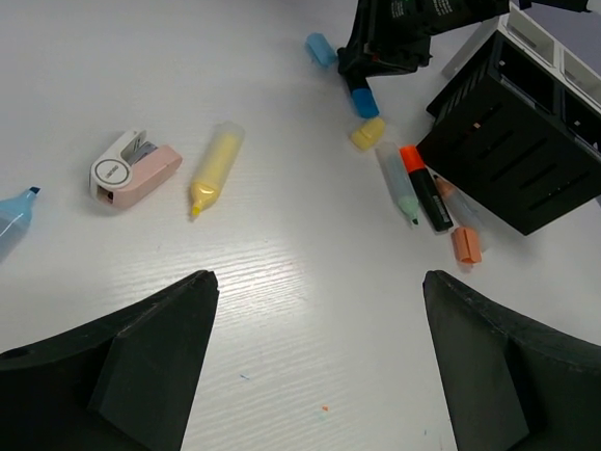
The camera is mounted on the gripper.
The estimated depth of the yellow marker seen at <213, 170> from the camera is 33.6 cm.
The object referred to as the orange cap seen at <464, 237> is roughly 4.1 cm long.
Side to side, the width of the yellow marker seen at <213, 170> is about 2.3 cm.
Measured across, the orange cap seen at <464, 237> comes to 2.8 cm.
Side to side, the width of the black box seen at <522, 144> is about 22.0 cm.
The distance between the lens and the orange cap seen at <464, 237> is 44.3 cm.
